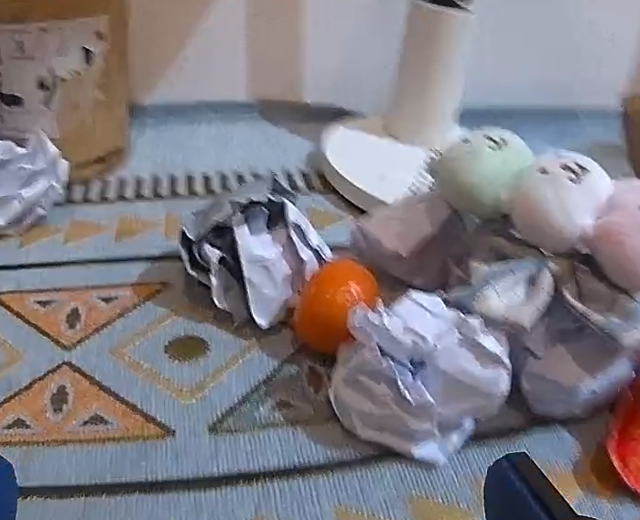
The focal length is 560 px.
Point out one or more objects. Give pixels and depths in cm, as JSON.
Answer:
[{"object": "patterned mat", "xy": [70, 342], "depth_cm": 21.6}, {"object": "brown pen holder", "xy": [56, 77], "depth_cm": 27.6}, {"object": "three-ball plush toy", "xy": [564, 200], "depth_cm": 19.7}]

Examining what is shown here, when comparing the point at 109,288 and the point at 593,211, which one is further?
the point at 109,288

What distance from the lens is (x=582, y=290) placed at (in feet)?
0.635

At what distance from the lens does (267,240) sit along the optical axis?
0.226m

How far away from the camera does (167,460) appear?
0.588 feet

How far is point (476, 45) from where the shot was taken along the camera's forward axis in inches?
17.13

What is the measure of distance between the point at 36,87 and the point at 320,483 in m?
0.252

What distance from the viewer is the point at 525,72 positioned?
0.462m

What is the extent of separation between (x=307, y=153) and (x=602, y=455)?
0.890 ft

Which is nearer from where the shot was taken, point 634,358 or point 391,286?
point 634,358

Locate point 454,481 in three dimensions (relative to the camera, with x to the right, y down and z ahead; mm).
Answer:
(50, 78, 189)

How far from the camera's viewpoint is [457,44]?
1.123 feet

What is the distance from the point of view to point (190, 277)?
0.862ft

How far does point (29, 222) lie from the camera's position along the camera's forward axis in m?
0.281

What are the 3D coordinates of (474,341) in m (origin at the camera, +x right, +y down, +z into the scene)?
(0.051, 0.026, 0.179)

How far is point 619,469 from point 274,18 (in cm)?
35.3

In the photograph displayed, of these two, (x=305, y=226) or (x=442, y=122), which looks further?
(x=442, y=122)
